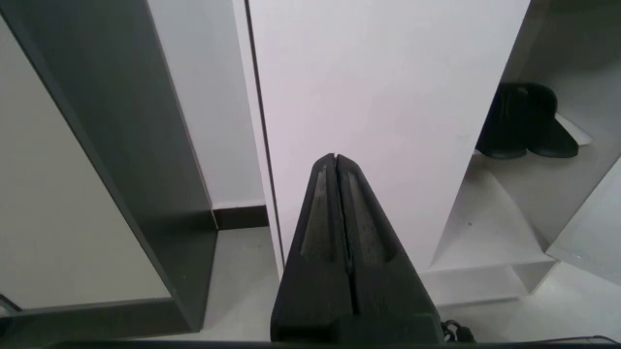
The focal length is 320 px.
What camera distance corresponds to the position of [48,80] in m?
0.303

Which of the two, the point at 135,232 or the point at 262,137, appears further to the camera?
the point at 135,232

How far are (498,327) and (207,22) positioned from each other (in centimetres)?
81.5

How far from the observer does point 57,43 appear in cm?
31.2

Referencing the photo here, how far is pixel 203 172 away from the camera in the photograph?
29.17 inches

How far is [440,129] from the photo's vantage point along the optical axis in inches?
14.92

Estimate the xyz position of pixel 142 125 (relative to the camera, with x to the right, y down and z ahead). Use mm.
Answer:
(-252, -82, 474)

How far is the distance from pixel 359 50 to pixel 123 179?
334mm

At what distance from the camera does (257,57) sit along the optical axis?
0.304m

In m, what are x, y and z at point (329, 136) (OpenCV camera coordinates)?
(0.022, -0.051, 0.371)

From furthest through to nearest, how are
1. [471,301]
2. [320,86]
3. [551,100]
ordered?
[471,301] → [551,100] → [320,86]

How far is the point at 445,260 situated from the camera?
1.982 ft

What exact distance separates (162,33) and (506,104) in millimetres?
605

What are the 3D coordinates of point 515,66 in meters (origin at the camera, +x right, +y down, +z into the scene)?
(0.421, -0.233, 0.646)

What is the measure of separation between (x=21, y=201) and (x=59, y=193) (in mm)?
49

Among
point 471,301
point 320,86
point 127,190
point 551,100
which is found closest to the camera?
point 320,86

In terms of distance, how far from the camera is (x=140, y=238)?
0.456 meters

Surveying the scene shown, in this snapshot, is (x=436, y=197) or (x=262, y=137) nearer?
(x=262, y=137)

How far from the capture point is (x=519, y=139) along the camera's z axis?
48.9 centimetres

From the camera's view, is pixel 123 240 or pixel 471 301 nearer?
pixel 123 240

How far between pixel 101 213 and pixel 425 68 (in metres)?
0.435

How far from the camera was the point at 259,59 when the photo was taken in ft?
1.004

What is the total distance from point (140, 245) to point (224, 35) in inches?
14.84
